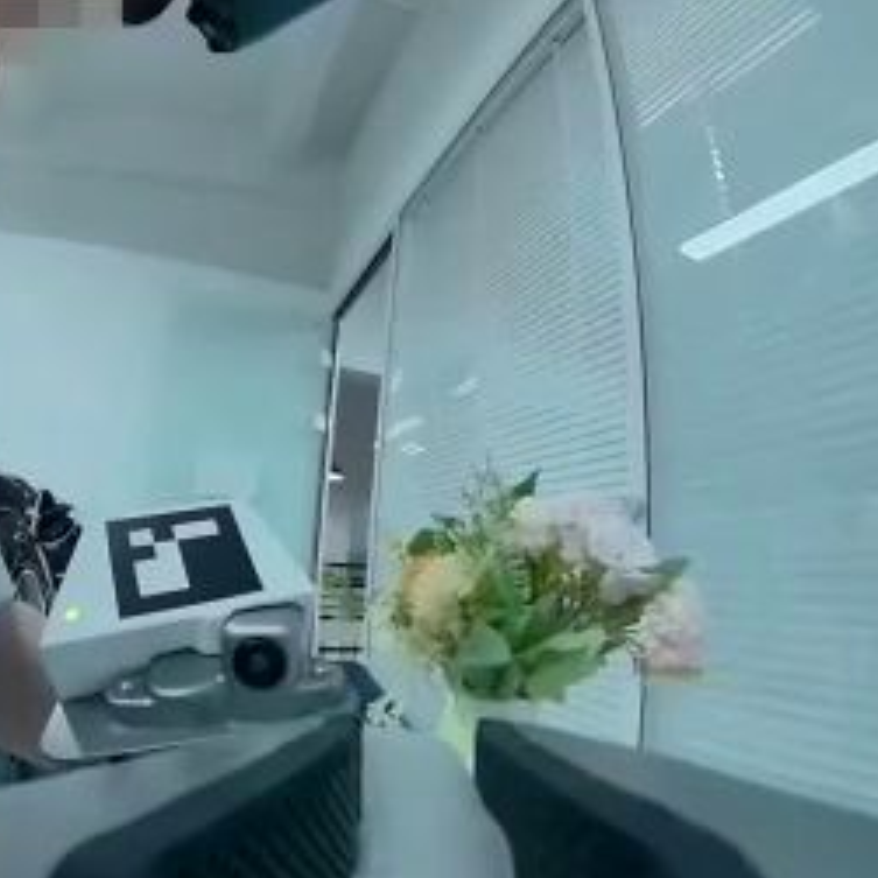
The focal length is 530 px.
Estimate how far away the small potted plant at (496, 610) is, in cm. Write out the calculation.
Real span: about 17.4 cm
Opposite edges: (400, 649), (650, 549)
Span in pixels = sqrt((650 - 400)^2 + (649 - 549)^2) = 269 px
Depth = focal length * real span / span in pixels = 530 * 17.4 / 269 = 34.3 cm
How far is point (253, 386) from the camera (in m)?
2.496
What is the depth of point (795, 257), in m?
0.523
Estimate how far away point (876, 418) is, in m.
0.432
